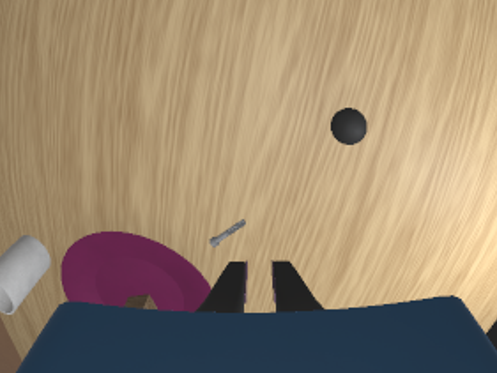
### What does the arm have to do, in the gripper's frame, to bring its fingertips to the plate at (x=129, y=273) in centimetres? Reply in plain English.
18.4 centimetres left, 18.6 centimetres down and 22.2 centimetres forward, relative to the hand.

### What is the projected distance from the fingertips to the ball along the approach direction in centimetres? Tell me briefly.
18.9 centimetres from the fingertips.

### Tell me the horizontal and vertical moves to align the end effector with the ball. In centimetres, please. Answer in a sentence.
Move 9.2 centimetres right and 2.6 centimetres up to align with the ball.

